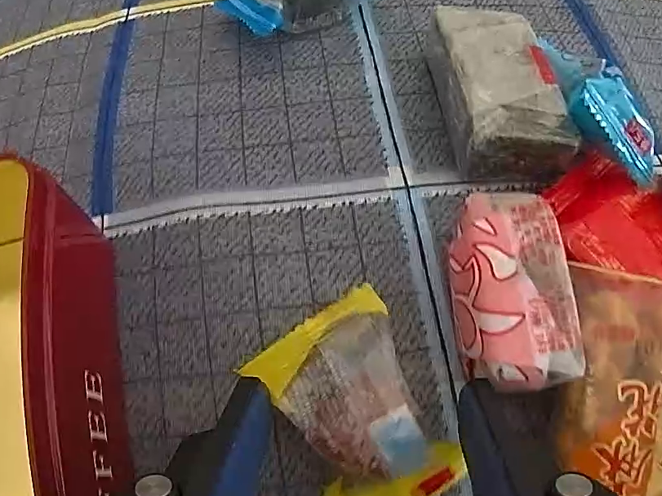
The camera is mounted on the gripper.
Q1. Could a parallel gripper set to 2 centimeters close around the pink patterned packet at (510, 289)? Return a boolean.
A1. false

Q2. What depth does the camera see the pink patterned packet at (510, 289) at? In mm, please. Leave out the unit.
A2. 118

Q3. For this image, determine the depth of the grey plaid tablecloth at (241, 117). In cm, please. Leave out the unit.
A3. 17.0

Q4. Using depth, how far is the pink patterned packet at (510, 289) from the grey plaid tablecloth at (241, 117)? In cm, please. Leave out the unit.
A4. 11.1

